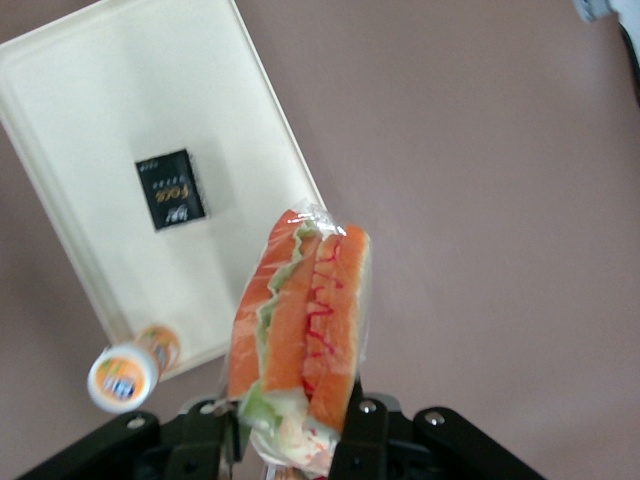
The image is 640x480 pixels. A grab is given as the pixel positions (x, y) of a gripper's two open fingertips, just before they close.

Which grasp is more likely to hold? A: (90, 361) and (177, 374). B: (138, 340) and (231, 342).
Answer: A

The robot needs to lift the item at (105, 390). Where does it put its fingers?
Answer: [[106, 338], [161, 397]]

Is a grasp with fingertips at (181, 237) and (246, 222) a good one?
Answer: No

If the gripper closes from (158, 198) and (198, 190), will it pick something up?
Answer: No

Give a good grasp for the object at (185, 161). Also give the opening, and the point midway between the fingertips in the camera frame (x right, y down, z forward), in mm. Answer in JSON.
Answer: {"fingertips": [[143, 201], [210, 182]], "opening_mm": 74, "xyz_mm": [-155, -51, 406]}

